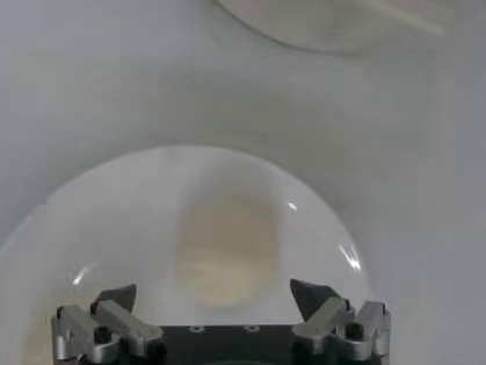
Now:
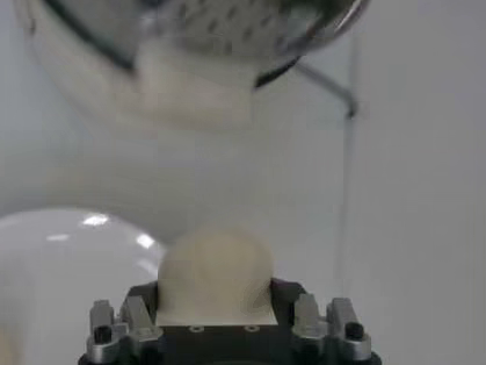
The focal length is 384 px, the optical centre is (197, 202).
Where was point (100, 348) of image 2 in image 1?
on the gripper
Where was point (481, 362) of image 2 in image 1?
out of view
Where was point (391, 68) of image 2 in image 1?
out of view
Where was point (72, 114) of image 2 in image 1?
[211, 28]
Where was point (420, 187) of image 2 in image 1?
out of view
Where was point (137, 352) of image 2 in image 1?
on the gripper
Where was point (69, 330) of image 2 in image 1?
[205, 315]
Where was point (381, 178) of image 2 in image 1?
out of view
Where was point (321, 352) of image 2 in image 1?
on the gripper
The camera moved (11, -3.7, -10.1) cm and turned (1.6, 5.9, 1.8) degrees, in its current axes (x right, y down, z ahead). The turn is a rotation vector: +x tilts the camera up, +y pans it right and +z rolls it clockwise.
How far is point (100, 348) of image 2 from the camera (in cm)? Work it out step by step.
Same point in image 1: it moves with the camera, so can't triangulate
Depth ~ 14.4 cm
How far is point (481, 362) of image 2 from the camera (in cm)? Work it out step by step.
Same point in image 1: out of view, so can't triangulate
Depth ~ 63.3 cm
